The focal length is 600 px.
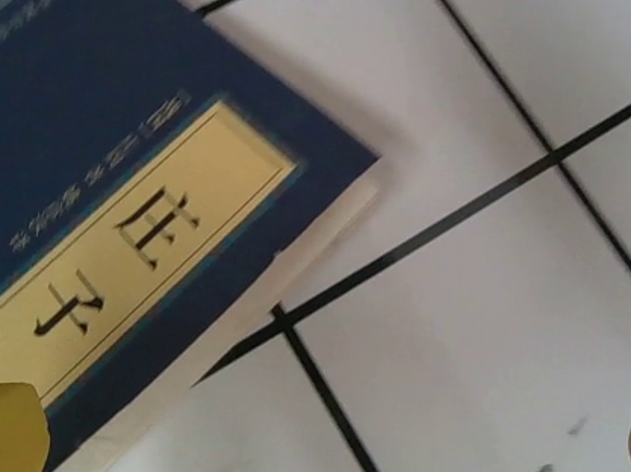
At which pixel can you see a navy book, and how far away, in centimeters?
(77, 194), 15.3 centimeters

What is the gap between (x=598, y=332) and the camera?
178 millimetres

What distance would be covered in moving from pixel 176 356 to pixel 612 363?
0.13 metres

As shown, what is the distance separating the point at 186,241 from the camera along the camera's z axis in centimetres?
14.4

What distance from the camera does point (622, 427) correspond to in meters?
0.17

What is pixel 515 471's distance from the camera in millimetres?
169

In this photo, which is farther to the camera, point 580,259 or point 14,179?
point 580,259

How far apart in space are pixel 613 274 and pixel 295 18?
0.13 meters

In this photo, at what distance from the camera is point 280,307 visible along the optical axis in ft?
0.57

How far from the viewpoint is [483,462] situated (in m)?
0.17

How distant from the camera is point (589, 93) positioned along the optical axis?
0.19 metres

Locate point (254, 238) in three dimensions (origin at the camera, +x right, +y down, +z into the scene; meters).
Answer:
(-0.014, 0.000, 0.141)

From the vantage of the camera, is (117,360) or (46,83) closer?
(117,360)

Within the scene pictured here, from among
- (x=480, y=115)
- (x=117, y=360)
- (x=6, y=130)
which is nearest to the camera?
(x=117, y=360)

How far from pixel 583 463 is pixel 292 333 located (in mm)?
90

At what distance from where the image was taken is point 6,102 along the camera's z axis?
16.5 centimetres

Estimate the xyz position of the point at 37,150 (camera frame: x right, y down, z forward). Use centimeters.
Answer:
(-7.4, -2.3, 15.9)

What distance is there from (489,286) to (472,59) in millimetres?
75
